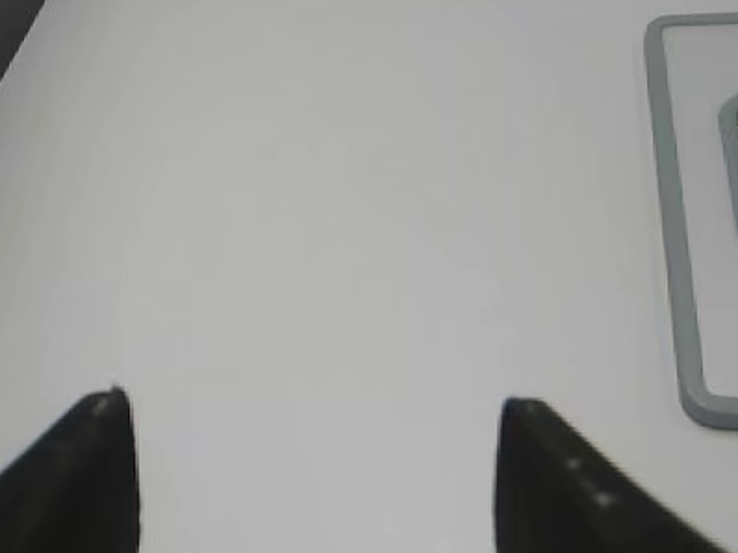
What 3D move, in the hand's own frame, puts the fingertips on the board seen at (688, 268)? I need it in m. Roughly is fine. You'd move 0.16 meters to the right, 0.08 meters down and 0.24 meters forward.
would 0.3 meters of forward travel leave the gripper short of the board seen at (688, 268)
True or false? false
